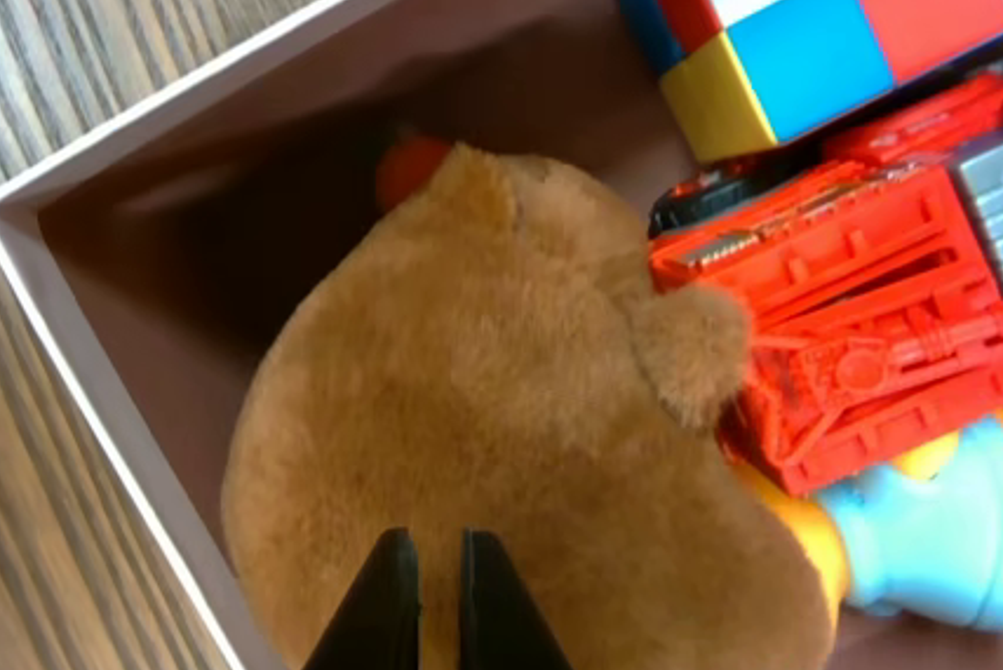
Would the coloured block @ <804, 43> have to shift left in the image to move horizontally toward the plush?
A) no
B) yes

B) yes

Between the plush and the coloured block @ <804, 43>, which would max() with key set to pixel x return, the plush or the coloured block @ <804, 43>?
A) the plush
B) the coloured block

B) the coloured block

